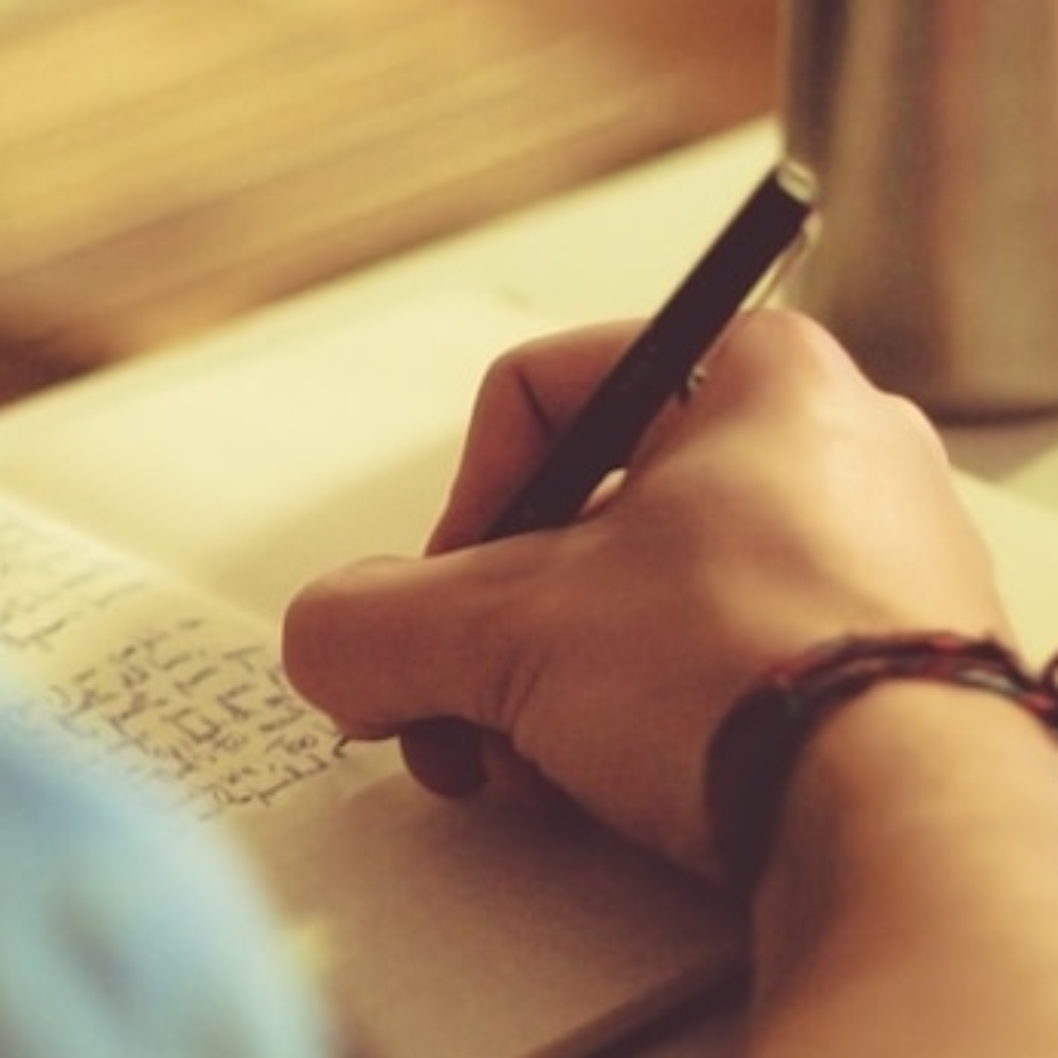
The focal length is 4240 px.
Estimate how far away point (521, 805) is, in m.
0.680
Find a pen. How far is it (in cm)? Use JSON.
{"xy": [665, 356], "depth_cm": 69.7}
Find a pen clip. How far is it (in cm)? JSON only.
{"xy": [756, 298], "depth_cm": 73.3}
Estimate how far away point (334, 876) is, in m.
0.665
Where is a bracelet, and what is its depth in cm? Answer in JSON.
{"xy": [848, 677], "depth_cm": 62.0}
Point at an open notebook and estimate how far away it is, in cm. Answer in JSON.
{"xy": [347, 824], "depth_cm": 67.9}
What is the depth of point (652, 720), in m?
0.646
